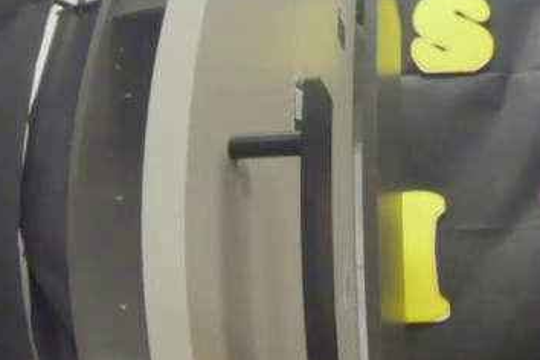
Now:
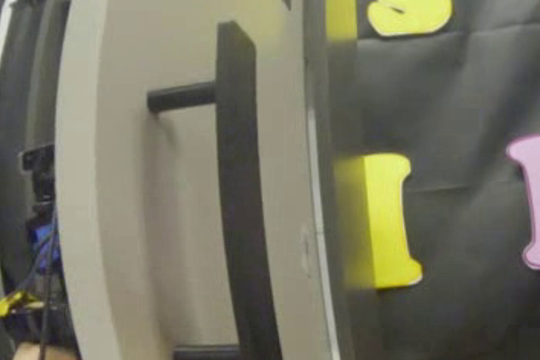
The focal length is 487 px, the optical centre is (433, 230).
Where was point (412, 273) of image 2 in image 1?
[440, 310]
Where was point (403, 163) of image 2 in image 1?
[438, 202]
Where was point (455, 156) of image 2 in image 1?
[489, 197]
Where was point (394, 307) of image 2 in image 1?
[422, 344]
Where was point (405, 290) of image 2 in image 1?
[433, 327]
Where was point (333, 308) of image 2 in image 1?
[367, 343]
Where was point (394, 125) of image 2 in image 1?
[432, 164]
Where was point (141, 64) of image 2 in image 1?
[218, 119]
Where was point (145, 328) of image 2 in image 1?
out of view
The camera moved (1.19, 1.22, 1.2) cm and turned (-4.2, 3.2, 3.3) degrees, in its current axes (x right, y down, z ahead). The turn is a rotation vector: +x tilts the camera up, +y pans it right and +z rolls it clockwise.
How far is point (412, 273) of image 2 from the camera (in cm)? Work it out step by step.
In image 1: (440, 310)
Lens distortion: too large to triangulate
Estimated depth ~ 92.7 cm
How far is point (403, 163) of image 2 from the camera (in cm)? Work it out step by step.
In image 1: (438, 202)
Lens distortion: too large to triangulate
Estimated depth ~ 93.5 cm
